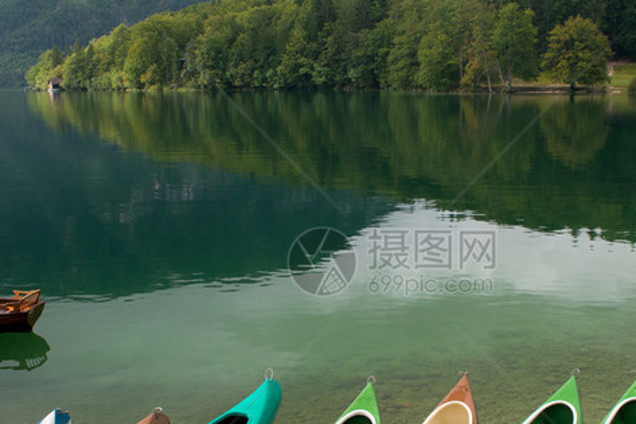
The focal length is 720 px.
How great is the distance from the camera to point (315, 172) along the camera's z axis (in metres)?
44.4

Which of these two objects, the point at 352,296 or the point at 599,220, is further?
the point at 599,220

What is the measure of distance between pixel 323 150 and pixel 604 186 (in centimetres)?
2308

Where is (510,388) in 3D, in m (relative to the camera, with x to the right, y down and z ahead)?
(3.88, 3.55, 13.93)

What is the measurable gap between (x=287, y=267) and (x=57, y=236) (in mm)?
11226

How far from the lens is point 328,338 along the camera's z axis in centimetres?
1744

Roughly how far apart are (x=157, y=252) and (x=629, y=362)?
17.5 metres

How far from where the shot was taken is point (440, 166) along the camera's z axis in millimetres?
45783

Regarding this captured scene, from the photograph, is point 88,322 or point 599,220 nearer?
point 88,322

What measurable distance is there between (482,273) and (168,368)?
10875mm

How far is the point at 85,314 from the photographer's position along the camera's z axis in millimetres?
20234

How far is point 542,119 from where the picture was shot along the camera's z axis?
7512cm

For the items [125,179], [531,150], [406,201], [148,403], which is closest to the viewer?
[148,403]

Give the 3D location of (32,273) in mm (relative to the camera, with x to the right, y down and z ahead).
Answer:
(-9403, 2102, 24817)

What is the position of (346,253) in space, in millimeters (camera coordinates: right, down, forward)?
(1047, 1520, 25929)

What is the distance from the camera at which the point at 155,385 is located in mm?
15130

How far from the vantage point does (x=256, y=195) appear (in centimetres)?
3740

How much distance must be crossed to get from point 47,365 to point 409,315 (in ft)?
29.0

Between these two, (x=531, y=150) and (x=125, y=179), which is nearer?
(x=125, y=179)

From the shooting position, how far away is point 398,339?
17.1 m

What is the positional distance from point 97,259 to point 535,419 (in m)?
19.5

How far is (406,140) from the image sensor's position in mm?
58966

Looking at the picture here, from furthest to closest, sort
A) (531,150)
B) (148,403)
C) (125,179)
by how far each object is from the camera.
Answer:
(531,150) → (125,179) → (148,403)
